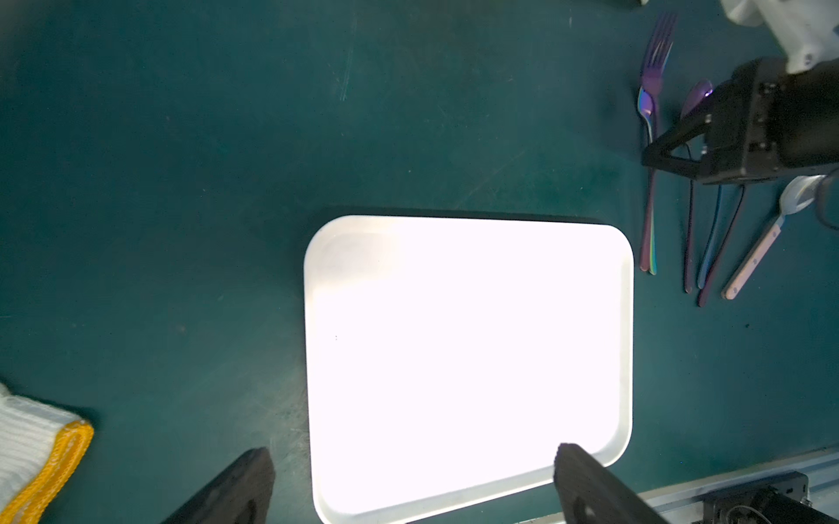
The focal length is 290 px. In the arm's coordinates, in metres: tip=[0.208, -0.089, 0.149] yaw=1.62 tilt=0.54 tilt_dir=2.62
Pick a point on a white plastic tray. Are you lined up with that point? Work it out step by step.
White plastic tray: pixel (470, 321)
Going straight down, the gripper lands at: (359, 348)
Gap right in the picture ~ 0.093 m
Gap up in the picture ~ 0.015 m
Picture right, in the arm's axes = (cos(yaw), sin(yaw)) = (cos(1.62), sin(1.62)) = (-0.049, 0.999)
Picture up, in the arm's axes = (-sin(yaw), cos(yaw)) = (-0.999, -0.049)
Move = gap right * picture right + gap up * picture up = 0.093 * (-0.049, 0.999) + 0.015 * (-0.999, -0.049) = (-0.020, 0.092) m
New position = tip + move = (0.208, -0.089) + (-0.020, 0.092) = (0.188, 0.003) m
Length of the move = sqrt((-0.020)**2 + 0.092**2) = 0.094 m
Lined up (within 0.02 m)? 0.094 >= 0.02, so no
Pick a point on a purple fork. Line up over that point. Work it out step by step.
Purple fork: pixel (660, 46)
Going straight down, the gripper lands at: (359, 348)
Gap right in the picture ~ 0.299 m
Gap up in the picture ~ 0.266 m
Picture right, in the arm's axes = (cos(yaw), sin(yaw)) = (cos(1.62), sin(1.62)) = (-0.049, 0.999)
Picture up, in the arm's axes = (-sin(yaw), cos(yaw)) = (-0.999, -0.049)
Move = gap right * picture right + gap up * picture up = 0.299 * (-0.049, 0.999) + 0.266 * (-0.999, -0.049) = (-0.280, 0.286) m
New position = tip + move = (0.208, -0.089) + (-0.280, 0.286) = (-0.072, 0.197) m
Length of the move = sqrt((-0.280)**2 + 0.286**2) = 0.400 m
Lined up to begin with (within 0.02 m)? 0.400 >= 0.02, so no
